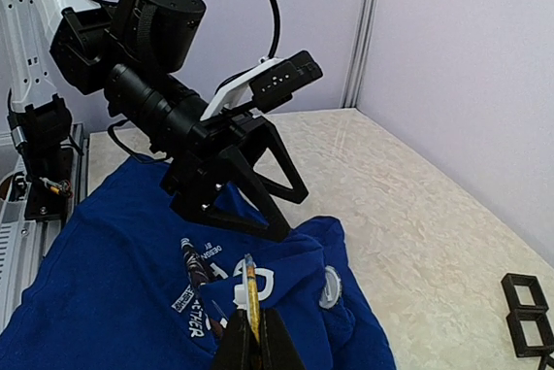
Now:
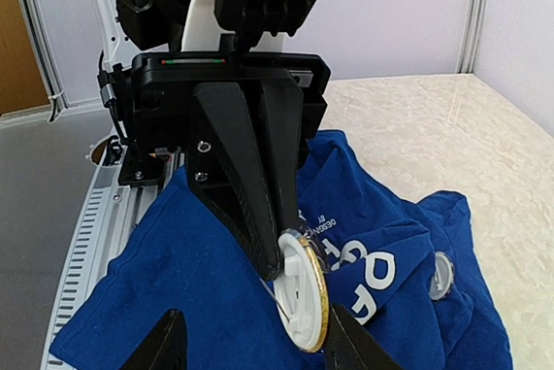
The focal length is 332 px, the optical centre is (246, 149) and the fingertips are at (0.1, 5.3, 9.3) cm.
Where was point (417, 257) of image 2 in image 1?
[301, 273]
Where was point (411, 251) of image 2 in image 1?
[295, 267]
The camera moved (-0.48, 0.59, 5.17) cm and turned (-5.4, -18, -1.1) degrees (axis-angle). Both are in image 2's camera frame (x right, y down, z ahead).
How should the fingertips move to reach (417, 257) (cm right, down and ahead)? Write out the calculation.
Match in image 1: (301, 273)
Lens distortion: too large to triangulate
Depth ≈ 21.8 cm
Right of the camera ≈ 12.9 cm
Down from the camera ≈ 8.1 cm
From the fingertips = (right, down, depth) - fingertips = (12.9, 8.1, 21.8) - (0.1, 5.3, 9.3) = (12.8, 2.8, 12.5) cm
Would the fingertips close on that exact spot? no
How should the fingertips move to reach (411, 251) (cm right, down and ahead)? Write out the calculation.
Match in image 1: (295, 267)
Lens distortion: too large to triangulate
Depth ≈ 21.9 cm
Right of the camera ≈ 12.3 cm
Down from the camera ≈ 7.6 cm
From the fingertips = (right, down, depth) - fingertips = (12.3, 7.6, 21.9) - (0.1, 5.3, 9.3) = (12.2, 2.3, 12.6) cm
Would the fingertips close on that exact spot? no
